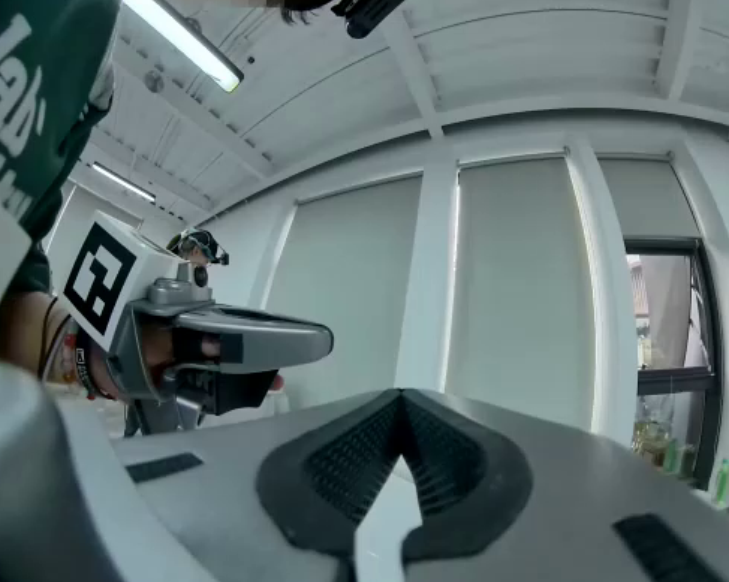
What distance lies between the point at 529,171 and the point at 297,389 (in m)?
2.21

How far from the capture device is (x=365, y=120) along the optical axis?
1.51m

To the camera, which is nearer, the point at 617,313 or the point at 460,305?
the point at 617,313

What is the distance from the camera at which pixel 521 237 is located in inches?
41.76

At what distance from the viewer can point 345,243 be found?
177.7cm

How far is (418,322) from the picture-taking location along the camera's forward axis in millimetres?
1121

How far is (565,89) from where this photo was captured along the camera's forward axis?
2.351 feet

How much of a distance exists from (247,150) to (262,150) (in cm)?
15.1

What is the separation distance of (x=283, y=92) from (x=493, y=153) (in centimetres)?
163.5

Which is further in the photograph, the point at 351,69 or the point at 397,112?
the point at 397,112

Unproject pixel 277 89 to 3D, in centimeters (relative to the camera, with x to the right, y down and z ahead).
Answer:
(-73.0, -149.6, 134.7)

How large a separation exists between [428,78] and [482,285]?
135.5cm

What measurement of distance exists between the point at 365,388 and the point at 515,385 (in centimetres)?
83.3

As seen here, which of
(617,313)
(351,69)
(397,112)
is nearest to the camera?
(617,313)

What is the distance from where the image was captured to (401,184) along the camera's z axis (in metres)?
1.64

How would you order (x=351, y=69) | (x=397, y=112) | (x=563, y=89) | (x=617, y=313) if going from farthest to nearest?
(x=397, y=112), (x=351, y=69), (x=563, y=89), (x=617, y=313)

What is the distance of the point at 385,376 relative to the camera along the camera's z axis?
1.28 metres

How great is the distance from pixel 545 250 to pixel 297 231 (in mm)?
2086

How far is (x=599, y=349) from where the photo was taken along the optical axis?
69.1cm

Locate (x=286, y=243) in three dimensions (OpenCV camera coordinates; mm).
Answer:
(-786, -467, 2241)

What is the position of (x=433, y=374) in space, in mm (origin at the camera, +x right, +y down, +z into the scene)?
(311, 398, 1003)

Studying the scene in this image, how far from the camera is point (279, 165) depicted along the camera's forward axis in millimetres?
2195
